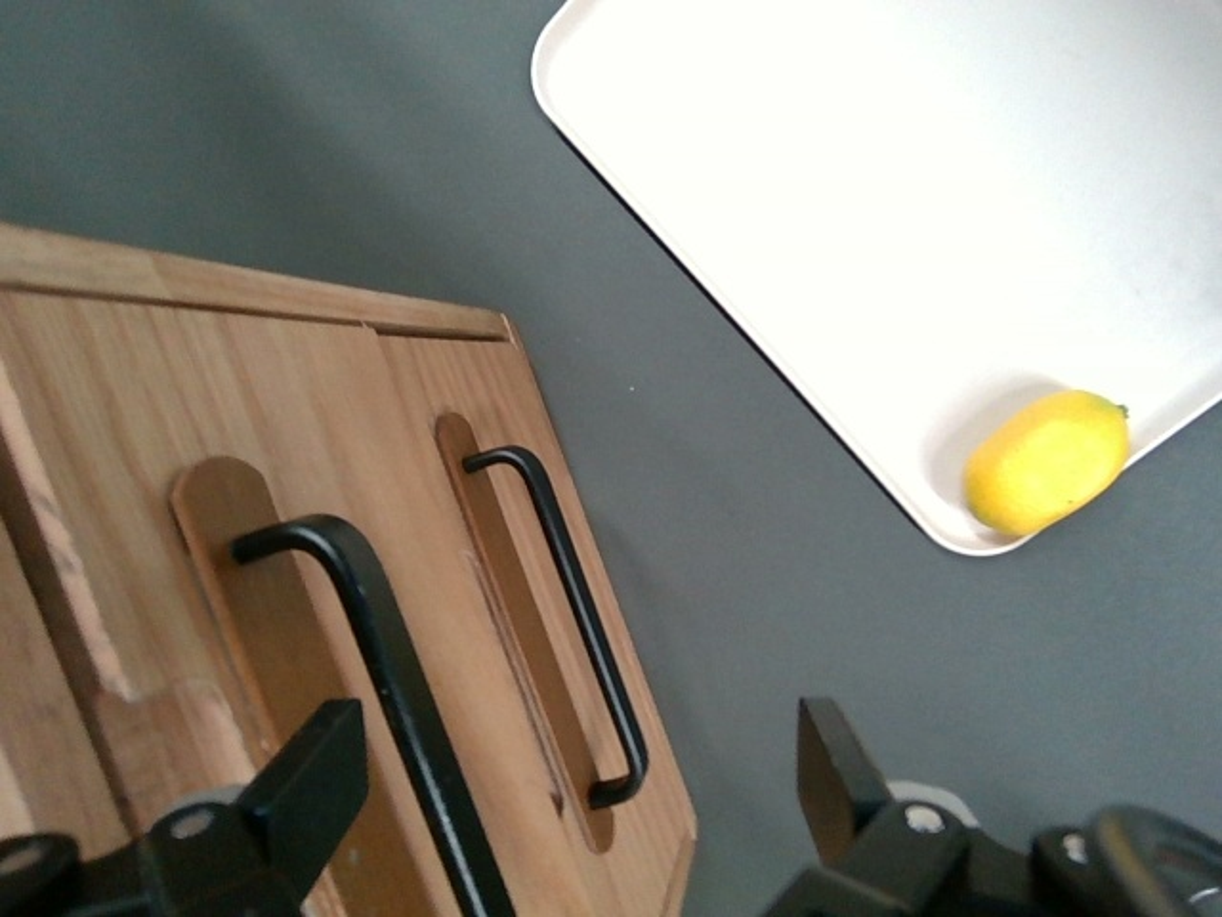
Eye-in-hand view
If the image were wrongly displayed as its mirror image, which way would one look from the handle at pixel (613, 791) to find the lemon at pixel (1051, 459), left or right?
left
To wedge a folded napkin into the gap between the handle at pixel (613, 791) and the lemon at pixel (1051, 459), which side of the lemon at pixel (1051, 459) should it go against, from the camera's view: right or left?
left
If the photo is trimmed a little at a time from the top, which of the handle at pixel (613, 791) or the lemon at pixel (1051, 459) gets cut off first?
the lemon
